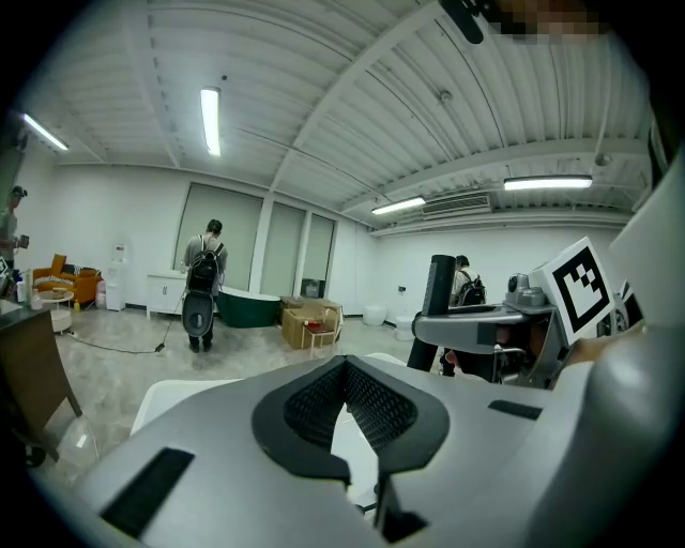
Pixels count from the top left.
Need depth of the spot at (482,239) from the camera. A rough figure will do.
It's about 262 centimeters away.
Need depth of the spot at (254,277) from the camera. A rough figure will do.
It's about 306 centimeters away.
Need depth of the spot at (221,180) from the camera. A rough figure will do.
It's about 252 centimeters away.
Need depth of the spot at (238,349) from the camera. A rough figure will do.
It's about 183 centimeters away.
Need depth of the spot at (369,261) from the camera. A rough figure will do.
It's about 468 centimeters away.
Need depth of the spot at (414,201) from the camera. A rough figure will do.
It's about 246 centimeters away.
